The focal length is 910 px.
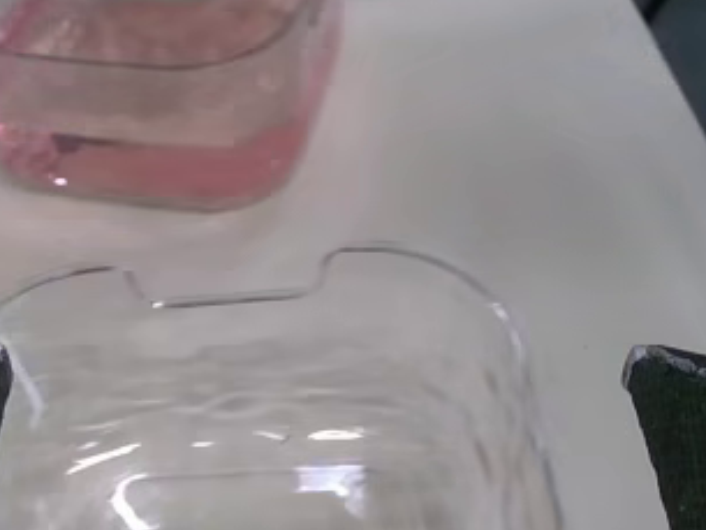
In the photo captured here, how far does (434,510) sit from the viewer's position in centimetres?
27.7

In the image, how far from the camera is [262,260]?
343 millimetres

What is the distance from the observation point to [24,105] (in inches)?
12.95

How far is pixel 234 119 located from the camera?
1.069ft

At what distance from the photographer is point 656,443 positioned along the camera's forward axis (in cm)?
10.1

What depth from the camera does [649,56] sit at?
1.413 feet

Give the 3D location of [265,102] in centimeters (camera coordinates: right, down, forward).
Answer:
(-3.2, -5.8, 32.9)

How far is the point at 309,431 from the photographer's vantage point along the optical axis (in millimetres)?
293

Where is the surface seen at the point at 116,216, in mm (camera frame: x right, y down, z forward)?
(-94, -20, 358)

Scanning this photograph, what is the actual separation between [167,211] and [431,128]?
11.7 centimetres

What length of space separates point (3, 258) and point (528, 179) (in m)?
0.21

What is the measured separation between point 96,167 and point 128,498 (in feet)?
0.45

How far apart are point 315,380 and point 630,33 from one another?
0.795 feet

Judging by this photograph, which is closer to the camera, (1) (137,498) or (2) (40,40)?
(1) (137,498)

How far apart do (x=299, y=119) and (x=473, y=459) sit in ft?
0.49

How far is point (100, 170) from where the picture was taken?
0.35 m

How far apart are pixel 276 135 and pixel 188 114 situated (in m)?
0.04

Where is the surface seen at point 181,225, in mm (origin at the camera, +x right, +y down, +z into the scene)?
(-67, -16, 355)

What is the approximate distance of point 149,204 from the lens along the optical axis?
1.182ft
